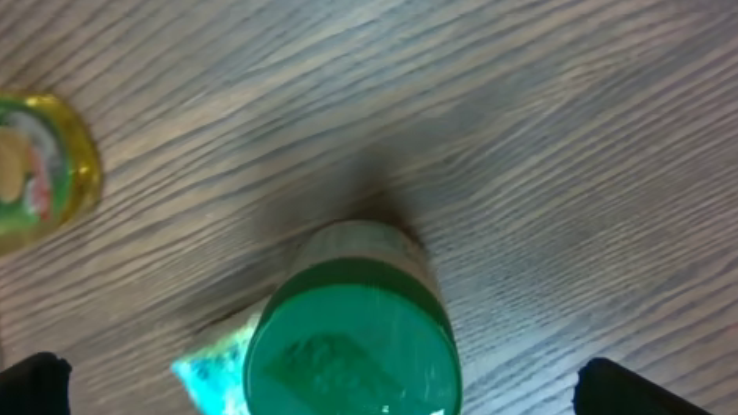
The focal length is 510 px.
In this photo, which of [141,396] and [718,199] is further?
[141,396]

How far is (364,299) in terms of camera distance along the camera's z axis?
0.145 meters

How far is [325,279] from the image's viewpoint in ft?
0.488

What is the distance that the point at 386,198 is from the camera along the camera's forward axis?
0.737 ft

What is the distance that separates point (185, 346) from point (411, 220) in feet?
0.407

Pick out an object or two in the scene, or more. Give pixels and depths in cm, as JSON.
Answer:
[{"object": "jar", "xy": [351, 375], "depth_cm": 14.9}]

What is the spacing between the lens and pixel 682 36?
8.27 inches

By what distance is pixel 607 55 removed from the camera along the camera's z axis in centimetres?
21.2

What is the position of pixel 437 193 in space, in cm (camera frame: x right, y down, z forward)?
(3.0, -0.6, 22.4)

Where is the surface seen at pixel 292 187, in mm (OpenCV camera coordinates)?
(-34, -9, 224)

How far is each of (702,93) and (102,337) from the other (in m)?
0.289

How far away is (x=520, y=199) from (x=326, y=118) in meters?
0.091

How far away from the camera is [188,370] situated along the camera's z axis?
0.211 m

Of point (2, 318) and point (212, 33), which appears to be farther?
point (2, 318)

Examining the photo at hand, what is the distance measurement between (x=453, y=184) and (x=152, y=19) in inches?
5.83

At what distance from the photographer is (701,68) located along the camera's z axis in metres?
0.212

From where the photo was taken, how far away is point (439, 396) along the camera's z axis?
14.7 cm
